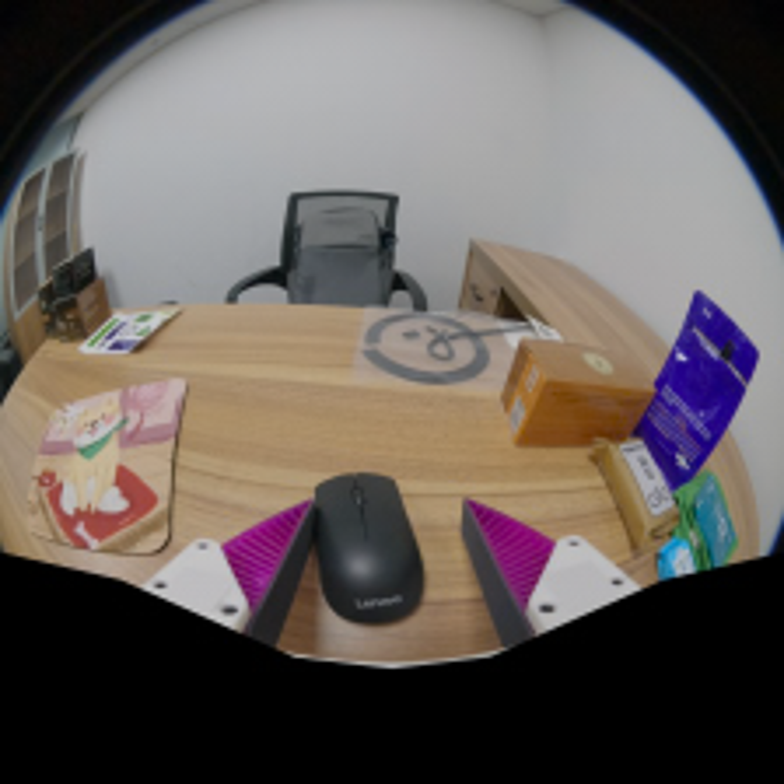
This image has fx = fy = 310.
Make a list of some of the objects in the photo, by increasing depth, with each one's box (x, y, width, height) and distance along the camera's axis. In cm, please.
1. black computer mouse: [315, 472, 109, 151]; 13.4 cm
2. brown cardboard box: [500, 340, 154, 104]; 22.3 cm
3. transparent plastic sheet: [354, 308, 188, 84]; 37.1 cm
4. black office chair: [224, 192, 203, 120]; 92.0 cm

